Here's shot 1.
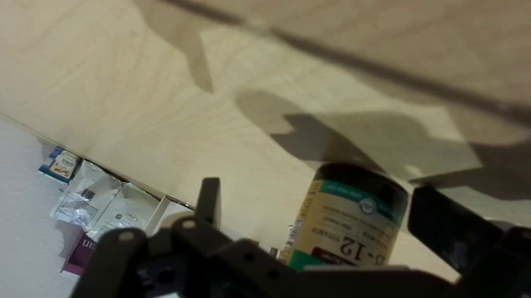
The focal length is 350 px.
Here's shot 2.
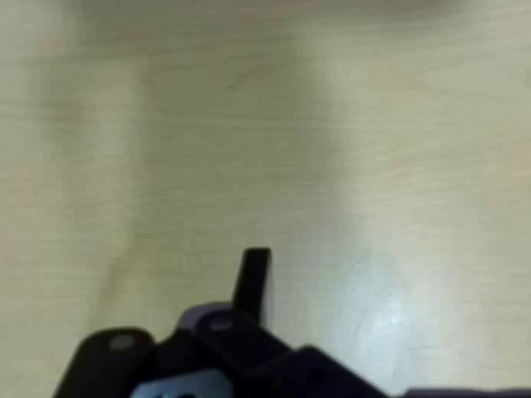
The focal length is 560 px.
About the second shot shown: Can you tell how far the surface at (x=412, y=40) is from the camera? 43.9 centimetres
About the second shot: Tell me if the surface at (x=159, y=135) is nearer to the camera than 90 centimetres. Yes
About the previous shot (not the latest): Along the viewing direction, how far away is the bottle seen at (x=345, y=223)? 14.7 centimetres
